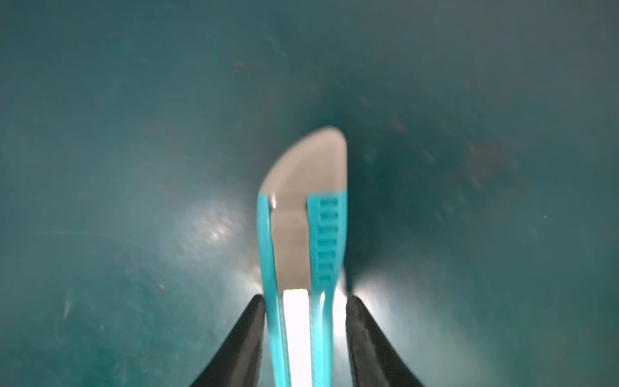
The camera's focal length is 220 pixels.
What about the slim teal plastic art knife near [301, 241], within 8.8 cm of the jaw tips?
yes
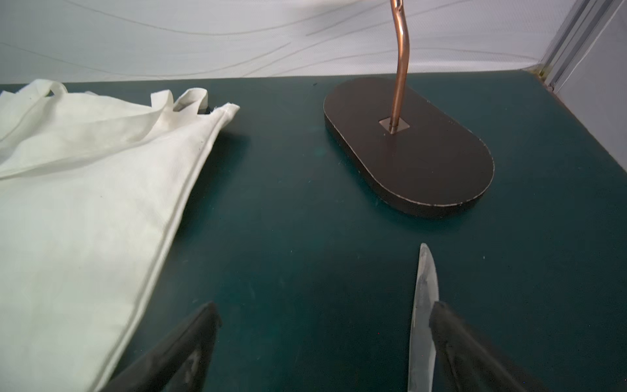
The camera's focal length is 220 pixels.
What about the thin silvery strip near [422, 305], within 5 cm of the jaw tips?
no
